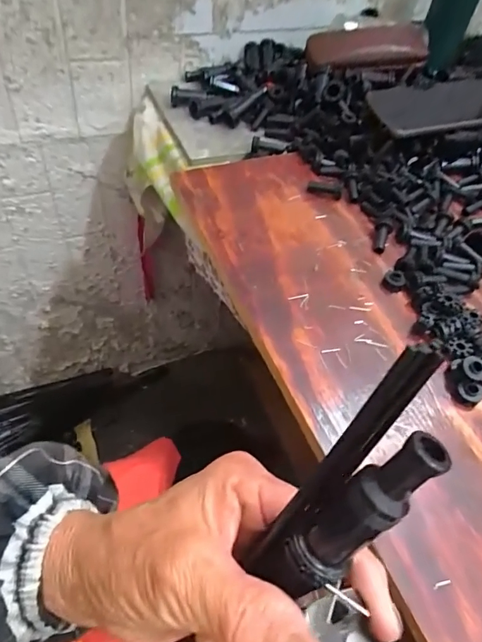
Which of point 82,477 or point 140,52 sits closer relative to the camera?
point 82,477

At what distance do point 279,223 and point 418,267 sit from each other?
140 millimetres

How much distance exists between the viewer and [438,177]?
0.513 m

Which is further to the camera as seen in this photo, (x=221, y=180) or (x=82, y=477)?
(x=221, y=180)

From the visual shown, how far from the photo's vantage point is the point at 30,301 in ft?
2.848

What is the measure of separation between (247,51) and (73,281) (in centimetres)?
51.9

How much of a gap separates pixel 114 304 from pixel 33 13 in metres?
0.575

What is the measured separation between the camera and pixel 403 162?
1.708 ft

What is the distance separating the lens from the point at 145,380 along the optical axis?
1.263 m

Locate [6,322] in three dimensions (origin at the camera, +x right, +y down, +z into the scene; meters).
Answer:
(-0.469, 0.003, 0.892)

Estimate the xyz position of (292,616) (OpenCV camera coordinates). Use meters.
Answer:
(0.016, 0.093, 0.140)

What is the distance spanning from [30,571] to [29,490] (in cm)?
3.4

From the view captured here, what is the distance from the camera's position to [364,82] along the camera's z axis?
542 mm

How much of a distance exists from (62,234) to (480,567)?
2.473 feet

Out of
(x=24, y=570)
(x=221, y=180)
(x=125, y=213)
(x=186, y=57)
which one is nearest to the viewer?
(x=24, y=570)

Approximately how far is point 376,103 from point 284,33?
0.219 m

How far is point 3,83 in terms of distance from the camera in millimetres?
569

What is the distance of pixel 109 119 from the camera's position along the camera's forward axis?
2.209 feet

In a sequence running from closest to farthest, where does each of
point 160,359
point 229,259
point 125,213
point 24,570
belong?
point 24,570
point 229,259
point 125,213
point 160,359

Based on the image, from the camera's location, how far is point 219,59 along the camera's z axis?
0.682 m

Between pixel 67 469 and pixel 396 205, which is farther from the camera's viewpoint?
pixel 396 205

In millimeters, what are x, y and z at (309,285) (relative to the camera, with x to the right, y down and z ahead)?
(62, -32, 403)

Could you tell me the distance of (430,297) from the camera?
0.388 metres
